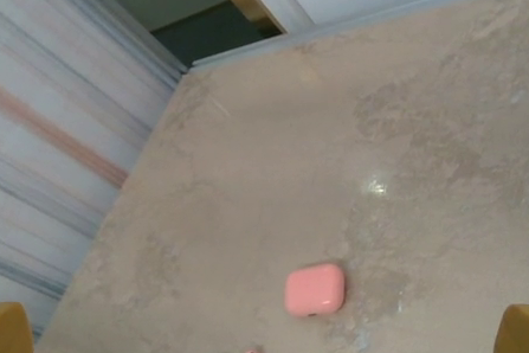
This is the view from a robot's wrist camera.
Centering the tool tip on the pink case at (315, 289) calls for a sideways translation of 4.7cm right.
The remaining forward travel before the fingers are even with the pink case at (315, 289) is 25.2cm.
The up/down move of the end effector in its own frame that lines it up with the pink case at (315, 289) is 22.1cm down.
